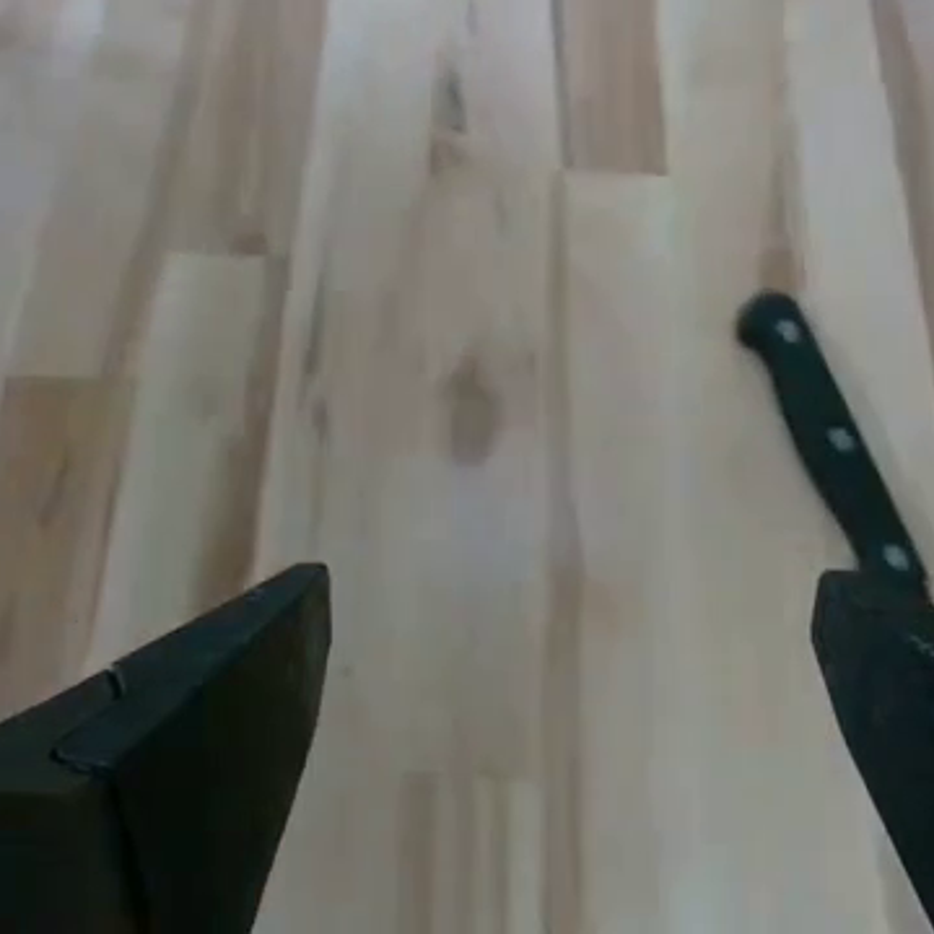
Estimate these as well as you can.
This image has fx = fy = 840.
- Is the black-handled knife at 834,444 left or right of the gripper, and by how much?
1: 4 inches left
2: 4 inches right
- 2
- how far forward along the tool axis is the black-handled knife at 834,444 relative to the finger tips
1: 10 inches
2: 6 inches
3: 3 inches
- 2
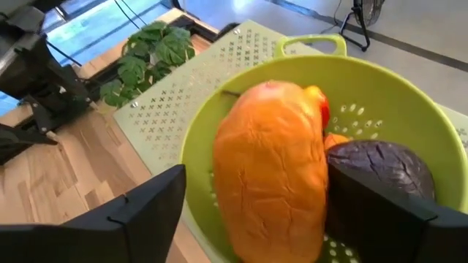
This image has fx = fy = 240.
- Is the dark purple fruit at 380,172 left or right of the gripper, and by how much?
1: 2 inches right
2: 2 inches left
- 1
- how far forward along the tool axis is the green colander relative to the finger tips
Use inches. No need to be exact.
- 2 inches.
